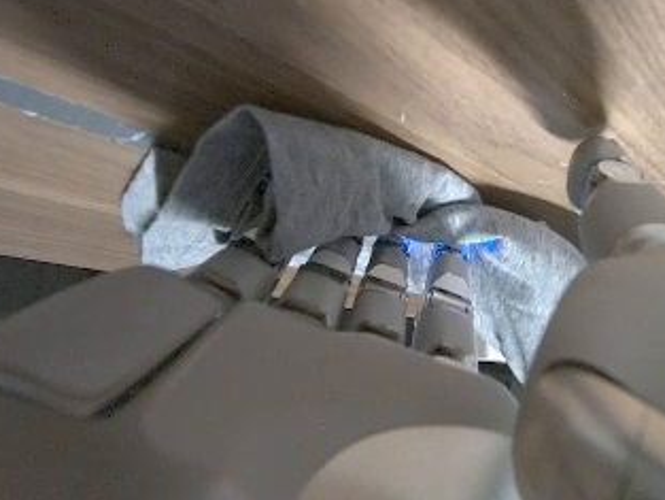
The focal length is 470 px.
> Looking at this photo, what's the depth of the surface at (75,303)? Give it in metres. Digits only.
0.072
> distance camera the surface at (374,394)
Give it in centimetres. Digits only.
6.7
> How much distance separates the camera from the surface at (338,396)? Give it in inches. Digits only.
2.6
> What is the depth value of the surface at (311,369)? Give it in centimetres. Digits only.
7.0
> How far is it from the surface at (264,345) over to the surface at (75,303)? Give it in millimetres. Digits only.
26
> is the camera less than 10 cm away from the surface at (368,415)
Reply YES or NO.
YES
